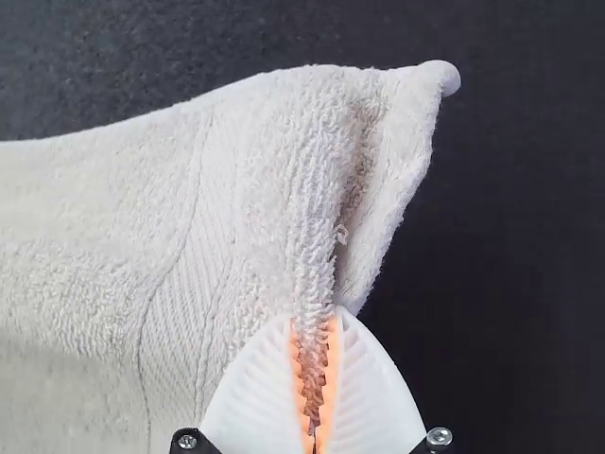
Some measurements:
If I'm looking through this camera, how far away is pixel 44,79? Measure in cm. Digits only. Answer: 26
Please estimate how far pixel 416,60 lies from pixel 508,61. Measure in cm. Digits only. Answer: 5
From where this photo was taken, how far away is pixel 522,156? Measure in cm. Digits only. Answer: 21
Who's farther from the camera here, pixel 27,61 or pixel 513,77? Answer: pixel 27,61
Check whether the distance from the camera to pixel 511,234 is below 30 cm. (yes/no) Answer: Yes.
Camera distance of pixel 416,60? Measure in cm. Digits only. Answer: 23
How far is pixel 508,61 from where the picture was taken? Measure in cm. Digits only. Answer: 23
